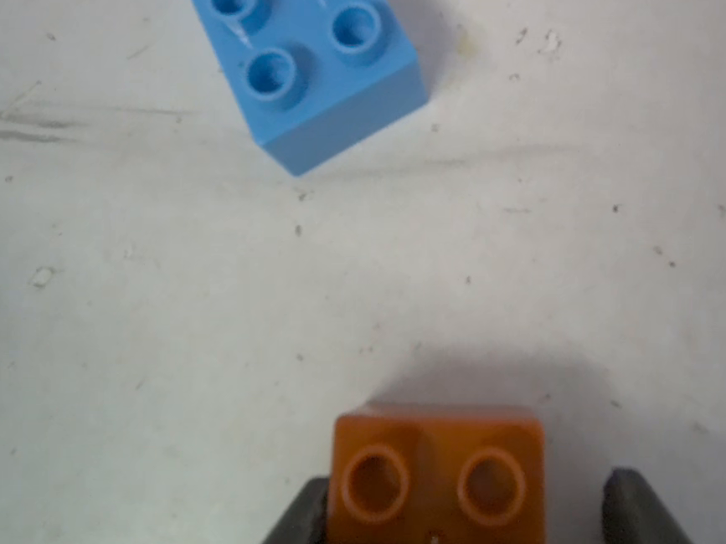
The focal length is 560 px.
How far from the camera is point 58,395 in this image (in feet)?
0.403

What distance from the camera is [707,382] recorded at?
0.316ft

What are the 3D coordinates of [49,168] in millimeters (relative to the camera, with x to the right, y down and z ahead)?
(-63, -21, 130)

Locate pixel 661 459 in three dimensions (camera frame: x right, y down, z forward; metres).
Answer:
(0.053, 0.031, 0.097)

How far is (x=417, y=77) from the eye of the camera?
0.331 feet

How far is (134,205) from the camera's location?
0.125m

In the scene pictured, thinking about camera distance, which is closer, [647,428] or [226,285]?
[647,428]

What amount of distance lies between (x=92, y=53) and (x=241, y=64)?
49 millimetres

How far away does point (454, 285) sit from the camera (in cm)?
10.8

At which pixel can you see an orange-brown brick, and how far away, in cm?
(438, 479), 8.5 cm

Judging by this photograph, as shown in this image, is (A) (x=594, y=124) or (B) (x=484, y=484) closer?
(B) (x=484, y=484)

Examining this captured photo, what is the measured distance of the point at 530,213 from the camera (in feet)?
0.349

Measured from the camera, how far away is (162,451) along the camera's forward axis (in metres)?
0.117

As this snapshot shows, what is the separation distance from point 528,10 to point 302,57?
5.0 centimetres

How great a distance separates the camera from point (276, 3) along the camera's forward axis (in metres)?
0.101

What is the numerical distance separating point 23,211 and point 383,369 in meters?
0.080

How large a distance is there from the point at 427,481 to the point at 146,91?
0.094 m
